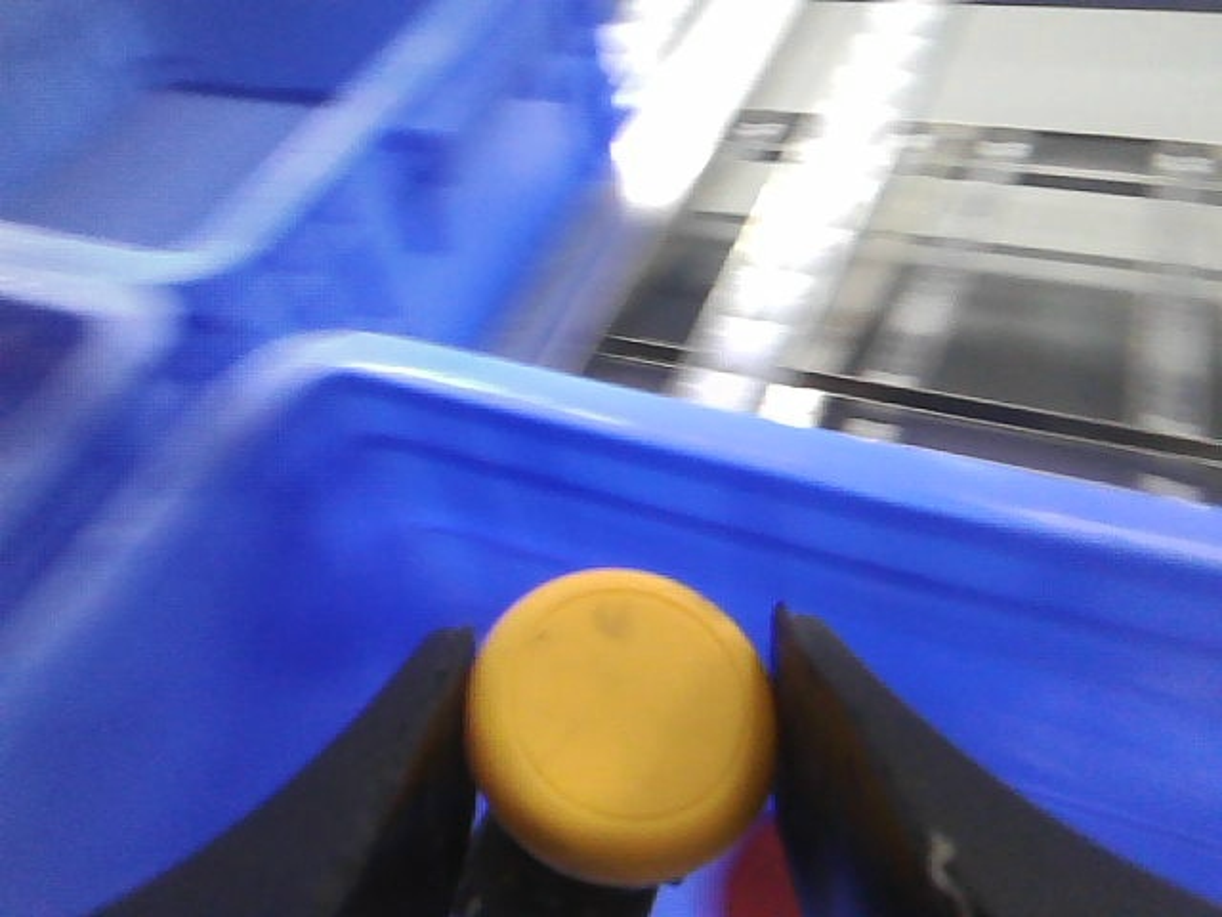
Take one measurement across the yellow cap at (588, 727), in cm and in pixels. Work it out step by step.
Physical size ≈ 3.3 cm
Edges: (468, 727), (774, 727)
Apparent size = 774 − 468 = 306 px
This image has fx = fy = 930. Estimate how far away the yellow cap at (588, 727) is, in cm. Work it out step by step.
Distance from the camera = focal length × physical size / apparent size = 930 × 3.3 / 306 = 10.0 cm
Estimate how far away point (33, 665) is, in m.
0.207
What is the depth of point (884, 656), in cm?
25.5
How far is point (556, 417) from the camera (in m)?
0.226
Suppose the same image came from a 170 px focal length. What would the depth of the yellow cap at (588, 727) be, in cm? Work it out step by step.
Distance from the camera = focal length × physical size / apparent size = 170 × 3.3 / 306 = 1.8 cm
